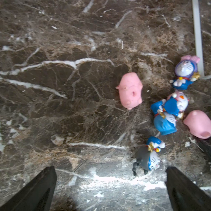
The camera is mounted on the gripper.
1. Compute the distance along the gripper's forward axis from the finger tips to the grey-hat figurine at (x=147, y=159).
~0.044m
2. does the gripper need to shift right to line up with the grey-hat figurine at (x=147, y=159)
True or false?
true
